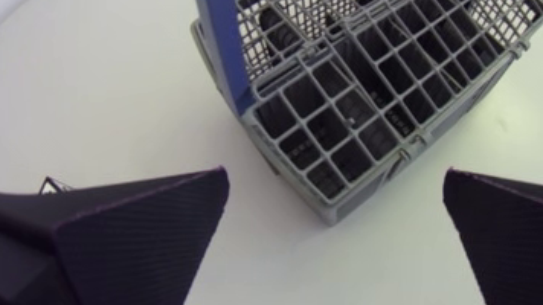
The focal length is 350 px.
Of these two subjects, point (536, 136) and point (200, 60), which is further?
point (200, 60)

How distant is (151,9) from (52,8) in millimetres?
212

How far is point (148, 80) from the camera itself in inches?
13.81

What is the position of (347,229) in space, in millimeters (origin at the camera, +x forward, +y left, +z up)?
(271, -59, -63)

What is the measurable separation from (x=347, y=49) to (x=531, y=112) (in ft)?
0.736

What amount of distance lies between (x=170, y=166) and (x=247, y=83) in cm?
17.7

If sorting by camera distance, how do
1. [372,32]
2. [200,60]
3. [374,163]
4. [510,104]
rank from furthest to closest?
[200,60] → [510,104] → [372,32] → [374,163]

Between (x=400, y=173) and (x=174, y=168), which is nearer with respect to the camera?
(x=400, y=173)

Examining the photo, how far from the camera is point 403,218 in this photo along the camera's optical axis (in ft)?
0.869

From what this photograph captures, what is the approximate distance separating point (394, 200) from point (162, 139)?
8.59 inches

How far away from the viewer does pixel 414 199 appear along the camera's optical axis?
26.8 centimetres

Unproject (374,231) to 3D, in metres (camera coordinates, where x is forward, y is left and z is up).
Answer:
(0.266, -0.080, -0.065)

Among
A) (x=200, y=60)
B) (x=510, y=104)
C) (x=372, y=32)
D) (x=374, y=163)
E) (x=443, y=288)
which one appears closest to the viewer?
(x=374, y=163)

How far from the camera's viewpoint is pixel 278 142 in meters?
0.178

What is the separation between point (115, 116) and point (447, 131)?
1.086 ft

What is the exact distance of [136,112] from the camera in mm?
340

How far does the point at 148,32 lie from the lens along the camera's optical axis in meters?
0.373

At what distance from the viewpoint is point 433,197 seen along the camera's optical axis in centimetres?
26.5

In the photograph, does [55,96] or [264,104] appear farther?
[55,96]

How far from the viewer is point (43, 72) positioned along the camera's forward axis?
390mm

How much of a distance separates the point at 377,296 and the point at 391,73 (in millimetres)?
174

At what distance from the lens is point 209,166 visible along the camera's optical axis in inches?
12.10

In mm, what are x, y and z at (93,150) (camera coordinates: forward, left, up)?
(335, 190, -5)
